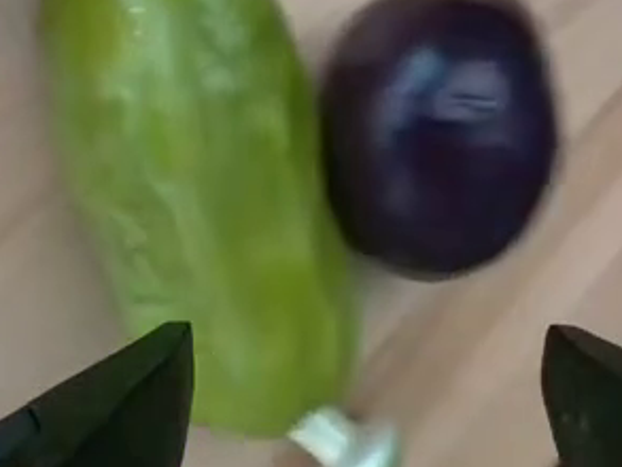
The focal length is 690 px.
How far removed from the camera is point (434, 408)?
225mm

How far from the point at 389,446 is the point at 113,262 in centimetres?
9.6

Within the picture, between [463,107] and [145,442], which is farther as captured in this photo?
[463,107]

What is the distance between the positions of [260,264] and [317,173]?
0.02 meters

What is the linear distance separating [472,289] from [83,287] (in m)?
0.12

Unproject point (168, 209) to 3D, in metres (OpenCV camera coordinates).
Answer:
(-0.027, -0.005, 0.128)

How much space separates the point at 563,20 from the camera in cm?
21.9

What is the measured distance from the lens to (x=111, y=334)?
17.2 cm

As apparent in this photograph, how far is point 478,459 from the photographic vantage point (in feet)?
0.78

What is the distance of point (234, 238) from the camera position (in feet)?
0.44

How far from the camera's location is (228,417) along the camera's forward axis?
146 millimetres

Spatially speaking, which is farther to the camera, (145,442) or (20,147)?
(20,147)

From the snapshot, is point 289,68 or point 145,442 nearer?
point 145,442

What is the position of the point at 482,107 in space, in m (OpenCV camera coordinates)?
(0.035, -0.026, 0.142)

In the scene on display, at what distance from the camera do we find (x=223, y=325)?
0.14 m

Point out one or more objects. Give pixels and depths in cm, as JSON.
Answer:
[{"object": "green cucumber", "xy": [183, 164], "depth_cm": 12.6}]

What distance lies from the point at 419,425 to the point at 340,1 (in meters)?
0.13

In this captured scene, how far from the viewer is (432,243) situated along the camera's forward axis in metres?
0.15
